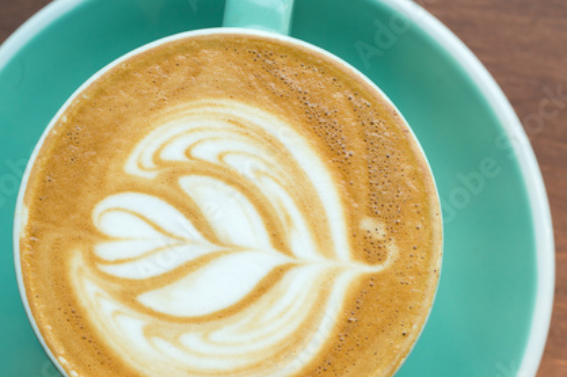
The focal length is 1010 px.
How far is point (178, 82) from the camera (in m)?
0.234
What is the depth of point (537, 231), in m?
0.248
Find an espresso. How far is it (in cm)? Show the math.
Pixel: (228, 240)
Edges: (21, 236), (440, 248)
Apparent span = sqrt((440 - 21)^2 + (248 - 236)^2) = 419 px
Actual span ≈ 9.5 cm
Depth = focal length * actual span / apparent span = 1010 * 9.5 / 419 = 22.9 cm
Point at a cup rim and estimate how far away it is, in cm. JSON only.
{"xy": [21, 223], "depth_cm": 22.8}
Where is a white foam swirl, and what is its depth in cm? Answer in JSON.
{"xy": [220, 252], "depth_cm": 23.0}
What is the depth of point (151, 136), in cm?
23.3
